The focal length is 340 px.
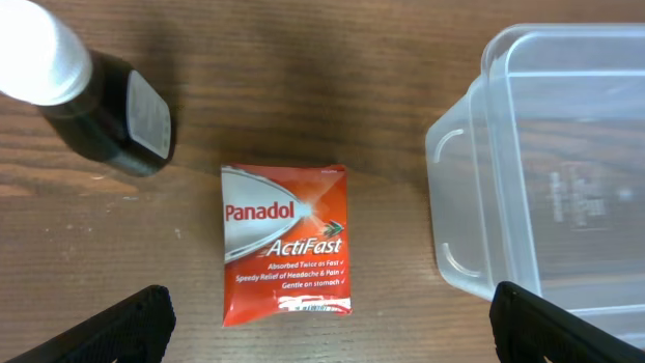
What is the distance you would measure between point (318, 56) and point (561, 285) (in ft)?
0.753

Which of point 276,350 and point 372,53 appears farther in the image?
point 372,53

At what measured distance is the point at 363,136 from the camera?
0.755ft

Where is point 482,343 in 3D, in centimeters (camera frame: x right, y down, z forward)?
(10.4, 10.5, 21.5)

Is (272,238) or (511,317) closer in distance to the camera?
(511,317)

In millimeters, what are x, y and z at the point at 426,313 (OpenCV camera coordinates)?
(67, 85, 215)

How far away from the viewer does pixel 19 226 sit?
0.198 m

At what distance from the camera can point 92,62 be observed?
0.419 feet

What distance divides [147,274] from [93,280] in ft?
0.100

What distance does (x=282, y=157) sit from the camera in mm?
222

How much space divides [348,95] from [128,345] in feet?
0.642

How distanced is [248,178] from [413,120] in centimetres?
12.4

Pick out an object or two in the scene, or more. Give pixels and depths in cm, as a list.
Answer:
- red Panadol ActiFast packet (287, 242): 17.7 cm
- white cap (36, 52): 10.6 cm

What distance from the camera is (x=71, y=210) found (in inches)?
7.98

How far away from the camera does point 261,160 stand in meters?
0.220

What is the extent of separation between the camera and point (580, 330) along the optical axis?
2.57 inches

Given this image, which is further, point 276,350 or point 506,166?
point 276,350

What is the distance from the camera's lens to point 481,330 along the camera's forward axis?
21.7 centimetres
